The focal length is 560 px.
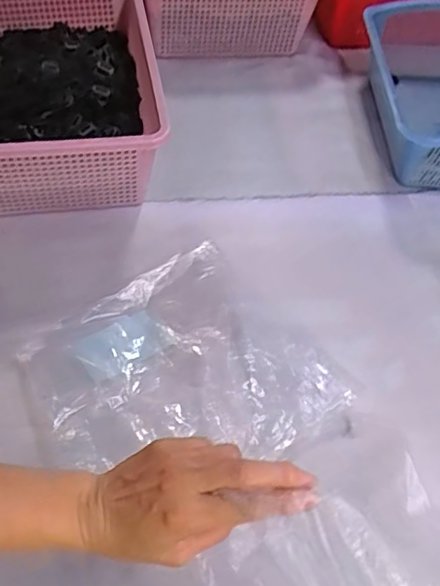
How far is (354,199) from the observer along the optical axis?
774mm

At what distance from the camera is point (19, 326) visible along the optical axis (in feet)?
1.958

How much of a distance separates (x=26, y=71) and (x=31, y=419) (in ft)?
1.547

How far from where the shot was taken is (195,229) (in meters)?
0.702

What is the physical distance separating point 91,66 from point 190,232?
296 millimetres

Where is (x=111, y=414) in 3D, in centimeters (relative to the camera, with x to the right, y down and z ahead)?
(-10.5, 11.7, 52.7)

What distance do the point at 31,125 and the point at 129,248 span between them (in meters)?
0.204

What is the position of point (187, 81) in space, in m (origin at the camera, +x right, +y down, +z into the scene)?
(-0.055, -0.342, 0.924)

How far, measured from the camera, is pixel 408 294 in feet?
2.227

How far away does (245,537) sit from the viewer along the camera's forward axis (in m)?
0.410

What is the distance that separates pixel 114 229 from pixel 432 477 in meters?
0.458

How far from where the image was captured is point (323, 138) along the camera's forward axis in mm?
851

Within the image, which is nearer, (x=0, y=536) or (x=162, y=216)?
(x=0, y=536)

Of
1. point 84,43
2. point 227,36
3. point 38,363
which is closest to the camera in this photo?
point 38,363

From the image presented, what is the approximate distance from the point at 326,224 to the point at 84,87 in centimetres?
37.1

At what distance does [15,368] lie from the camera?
1.876 feet

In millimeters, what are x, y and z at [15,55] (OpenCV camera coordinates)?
(-285, -330, 777)

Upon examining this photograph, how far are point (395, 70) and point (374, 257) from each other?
1.321 ft

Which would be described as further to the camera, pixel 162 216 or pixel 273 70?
pixel 273 70

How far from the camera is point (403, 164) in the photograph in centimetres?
75.1

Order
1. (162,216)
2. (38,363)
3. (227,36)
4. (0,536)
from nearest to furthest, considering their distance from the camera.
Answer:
1. (0,536)
2. (38,363)
3. (162,216)
4. (227,36)

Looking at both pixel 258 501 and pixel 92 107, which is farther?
pixel 92 107

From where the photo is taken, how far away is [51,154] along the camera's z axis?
625mm
